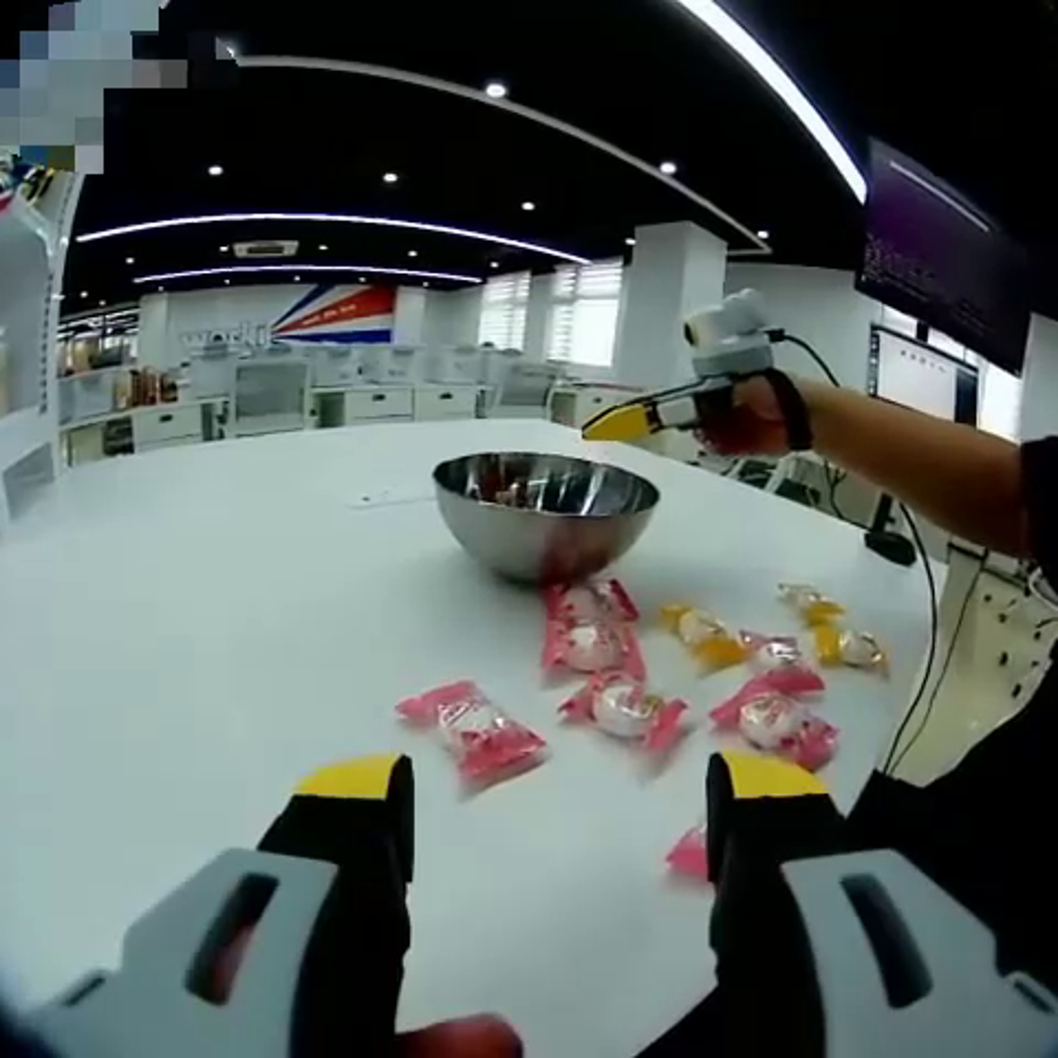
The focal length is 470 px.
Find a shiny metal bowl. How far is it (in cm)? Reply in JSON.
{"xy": [543, 519], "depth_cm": 32.0}
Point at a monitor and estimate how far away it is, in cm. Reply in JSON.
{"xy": [915, 375], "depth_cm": 77.1}
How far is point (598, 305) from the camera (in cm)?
526.8
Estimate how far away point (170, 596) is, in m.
0.30
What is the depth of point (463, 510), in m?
0.34
